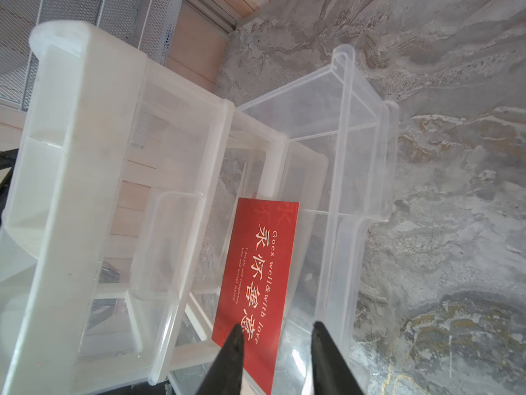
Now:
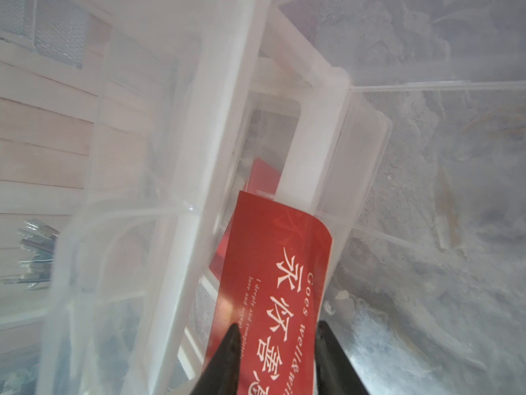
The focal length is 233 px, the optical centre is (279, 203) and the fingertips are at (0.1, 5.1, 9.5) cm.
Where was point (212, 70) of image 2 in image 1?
[210, 141]
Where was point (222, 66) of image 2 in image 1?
[213, 138]
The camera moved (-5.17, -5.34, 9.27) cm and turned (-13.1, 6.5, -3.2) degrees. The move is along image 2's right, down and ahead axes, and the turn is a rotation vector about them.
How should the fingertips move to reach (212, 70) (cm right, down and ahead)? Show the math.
In image 1: (210, 141)
Lens distortion: small
Without the rotation = (210, 141) rotated by (13.1, -6.5, 3.2) degrees = (177, 69)
Disparity in x = 177 - 212 = -35 px
Pixels from centre = 177 - 279 = -102 px
Depth = (focal length * move right - pixels from centre * move ahead) / disparity = (233 * (-5.17) - (-102) * 9.27) / (-35) = (-1204.61 - (-945.54)) / (-35) = -259.07 / (-35) = 7.4 cm
Right of the camera ≈ -2.1 cm
Down from the camera ≈ -4.0 cm
From the fingertips = (right, down, depth) - fingertips = (-2.1, -4.0, 7.4) - (0.1, 5.1, 9.5) = (-2.2, -9.1, -2.1) cm
Between the fingers? no
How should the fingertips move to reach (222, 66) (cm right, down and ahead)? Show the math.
In image 1: (213, 138)
Lens distortion: small
Without the rotation = (213, 138) rotated by (13.1, -6.5, 3.2) degrees = (181, 66)
Disparity in x = 181 - 222 = -41 px
Pixels from centre = 181 - 279 = -98 px
Depth = (focal length * move right - pixels from centre * move ahead) / disparity = (233 * (-5.17) - (-98) * 9.27) / (-41) = (-1204.61 - (-908.46)) / (-41) = -296.15 / (-41) = 7.2 cm
Right of the camera ≈ -1.7 cm
Down from the camera ≈ -3.9 cm
From the fingertips = (right, down, depth) - fingertips = (-1.7, -3.9, 7.2) - (0.1, 5.1, 9.5) = (-1.8, -9.0, -2.3) cm
Between the fingers? no
